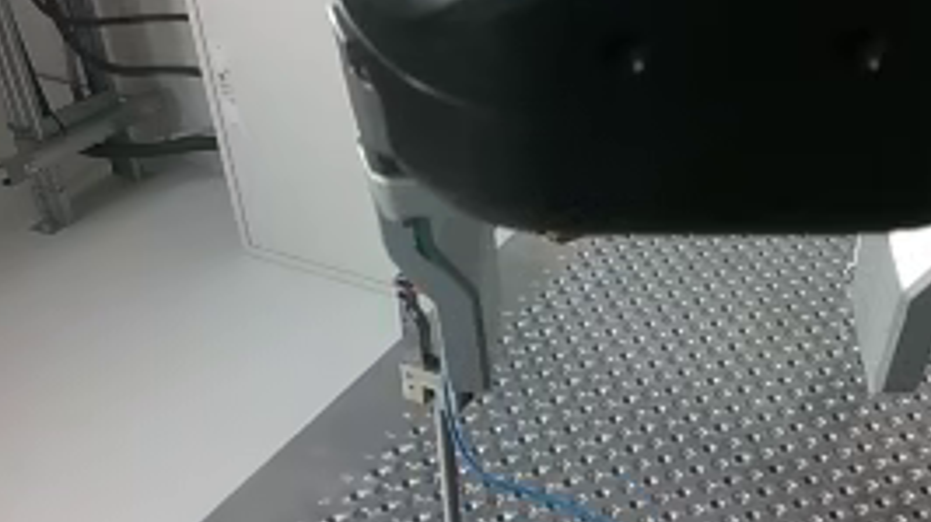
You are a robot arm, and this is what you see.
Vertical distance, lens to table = 41.7 cm
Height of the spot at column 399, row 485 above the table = 0.0 cm
